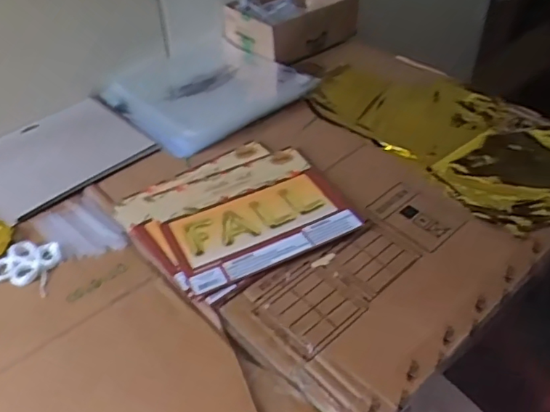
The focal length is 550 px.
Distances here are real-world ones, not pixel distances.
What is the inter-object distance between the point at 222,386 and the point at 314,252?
180 mm

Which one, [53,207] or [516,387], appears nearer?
[53,207]

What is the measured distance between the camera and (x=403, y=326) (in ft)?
1.707

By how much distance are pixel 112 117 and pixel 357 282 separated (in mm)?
437

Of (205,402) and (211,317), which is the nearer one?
(205,402)

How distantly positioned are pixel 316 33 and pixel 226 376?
0.692m

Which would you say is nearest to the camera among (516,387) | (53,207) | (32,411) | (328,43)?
(32,411)

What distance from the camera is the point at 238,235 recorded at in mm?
597

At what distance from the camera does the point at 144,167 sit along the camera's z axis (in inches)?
27.20

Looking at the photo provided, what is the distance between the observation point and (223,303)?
0.534m

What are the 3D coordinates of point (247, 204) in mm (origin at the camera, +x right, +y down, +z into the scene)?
(-32, -2, 633)

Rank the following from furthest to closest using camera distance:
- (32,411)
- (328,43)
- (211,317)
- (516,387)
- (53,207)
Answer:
1. (328,43)
2. (516,387)
3. (53,207)
4. (211,317)
5. (32,411)

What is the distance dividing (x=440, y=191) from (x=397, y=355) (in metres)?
0.247

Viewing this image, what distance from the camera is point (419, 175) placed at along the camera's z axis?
69.3cm

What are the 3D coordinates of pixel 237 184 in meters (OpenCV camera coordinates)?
(-0.045, -0.026, 0.666)

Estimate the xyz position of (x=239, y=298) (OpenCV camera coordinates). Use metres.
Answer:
(-0.035, 0.091, 0.541)

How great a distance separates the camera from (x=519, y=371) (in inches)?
31.27

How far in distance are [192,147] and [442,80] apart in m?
0.446

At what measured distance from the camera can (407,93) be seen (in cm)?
86.3

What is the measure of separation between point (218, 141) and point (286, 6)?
1.502 ft

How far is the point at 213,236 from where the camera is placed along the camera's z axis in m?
0.598

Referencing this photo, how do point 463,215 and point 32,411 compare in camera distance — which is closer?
point 32,411

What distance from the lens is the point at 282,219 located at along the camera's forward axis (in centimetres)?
61.3
